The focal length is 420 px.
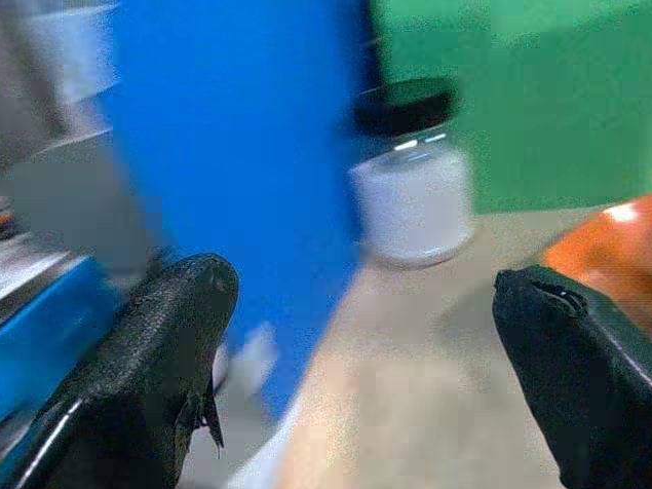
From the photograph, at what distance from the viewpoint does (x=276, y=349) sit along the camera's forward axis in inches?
12.02

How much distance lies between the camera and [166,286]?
0.077 m

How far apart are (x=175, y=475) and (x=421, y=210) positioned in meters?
0.338

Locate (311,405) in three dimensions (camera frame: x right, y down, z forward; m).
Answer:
(-0.010, 0.116, 0.304)

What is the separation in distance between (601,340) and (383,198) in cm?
32.2

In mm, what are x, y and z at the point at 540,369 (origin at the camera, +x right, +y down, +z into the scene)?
(41, 24, 80)

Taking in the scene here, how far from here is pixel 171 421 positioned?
0.068m

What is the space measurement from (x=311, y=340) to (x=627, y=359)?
297 mm

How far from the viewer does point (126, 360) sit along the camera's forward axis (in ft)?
0.201

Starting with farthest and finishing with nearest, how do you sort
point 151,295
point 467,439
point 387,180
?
point 387,180 > point 467,439 > point 151,295

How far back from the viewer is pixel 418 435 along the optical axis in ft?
0.870

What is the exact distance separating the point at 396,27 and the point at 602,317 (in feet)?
1.278

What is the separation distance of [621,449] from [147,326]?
0.074 m

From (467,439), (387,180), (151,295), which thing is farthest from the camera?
(387,180)

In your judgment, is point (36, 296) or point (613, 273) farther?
point (36, 296)

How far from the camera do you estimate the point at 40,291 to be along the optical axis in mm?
391

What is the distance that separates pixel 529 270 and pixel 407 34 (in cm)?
36.6

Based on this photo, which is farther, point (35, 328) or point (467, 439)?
point (35, 328)

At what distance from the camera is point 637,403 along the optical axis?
0.061m

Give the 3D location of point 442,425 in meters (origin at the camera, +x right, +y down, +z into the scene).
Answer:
(0.074, 0.115, 0.266)

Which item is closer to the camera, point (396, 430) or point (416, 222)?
point (396, 430)

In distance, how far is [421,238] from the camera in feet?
1.301

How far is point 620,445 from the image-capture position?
62 millimetres
